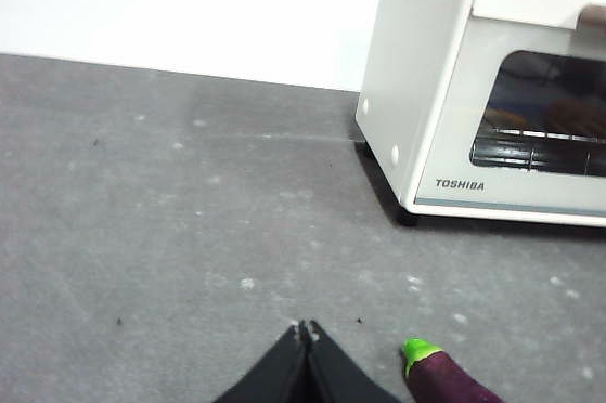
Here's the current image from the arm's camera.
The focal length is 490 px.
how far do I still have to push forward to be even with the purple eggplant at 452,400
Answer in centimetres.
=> 9.7 centimetres
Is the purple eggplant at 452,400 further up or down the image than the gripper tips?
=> down
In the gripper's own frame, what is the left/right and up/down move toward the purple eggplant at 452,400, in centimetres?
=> right: 7.2 centimetres and down: 9.1 centimetres
